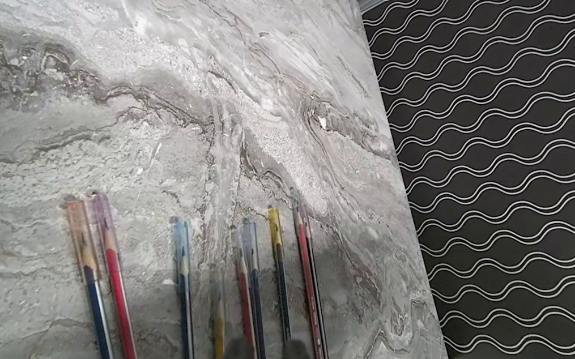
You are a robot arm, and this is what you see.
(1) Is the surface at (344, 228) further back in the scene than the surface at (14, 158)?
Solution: yep
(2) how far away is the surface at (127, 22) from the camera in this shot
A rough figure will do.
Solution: roughly 286 millimetres
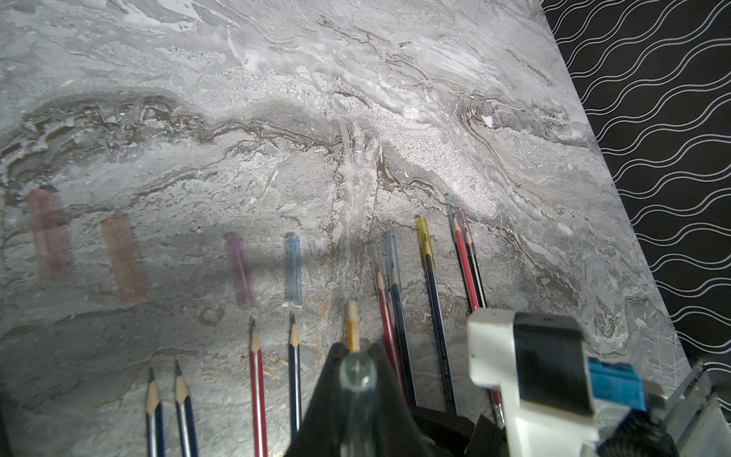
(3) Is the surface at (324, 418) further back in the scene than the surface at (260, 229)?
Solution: nope
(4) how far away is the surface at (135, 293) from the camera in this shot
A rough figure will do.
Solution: roughly 148 millimetres
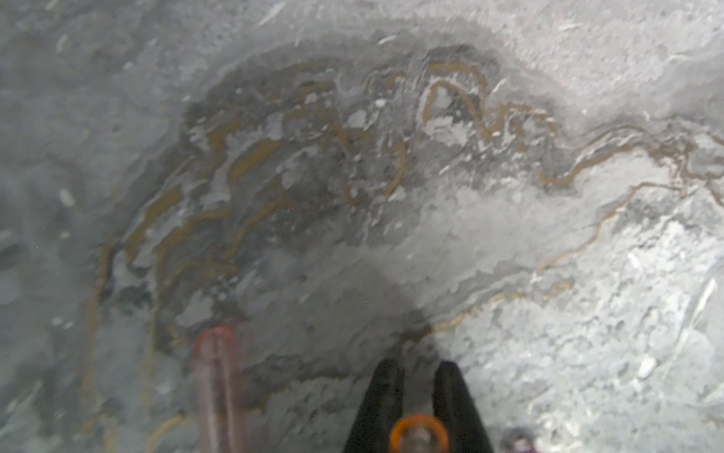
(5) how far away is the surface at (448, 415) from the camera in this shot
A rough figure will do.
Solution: roughly 78 millimetres
